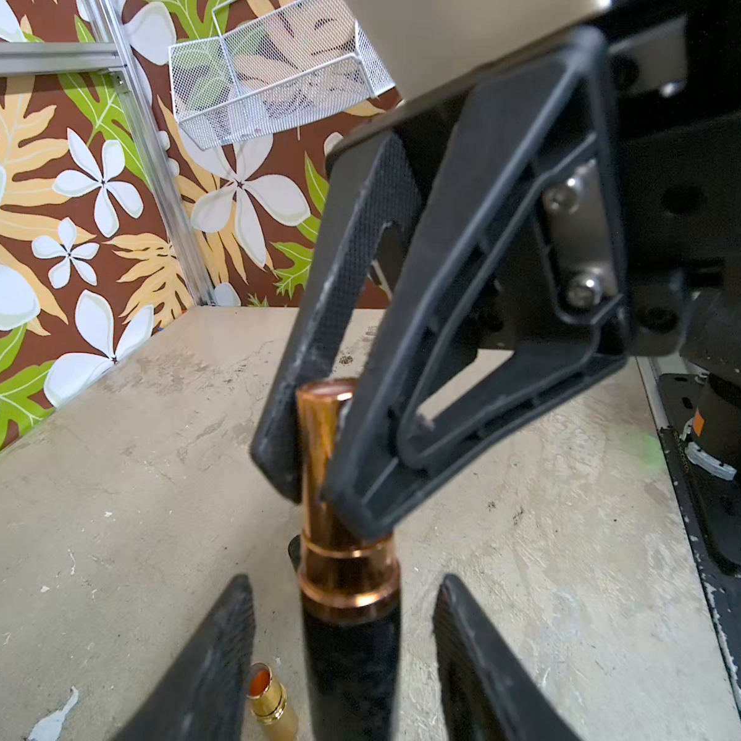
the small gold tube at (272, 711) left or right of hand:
left
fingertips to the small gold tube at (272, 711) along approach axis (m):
0.055
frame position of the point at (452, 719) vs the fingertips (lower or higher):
lower
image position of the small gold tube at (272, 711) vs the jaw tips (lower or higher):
lower
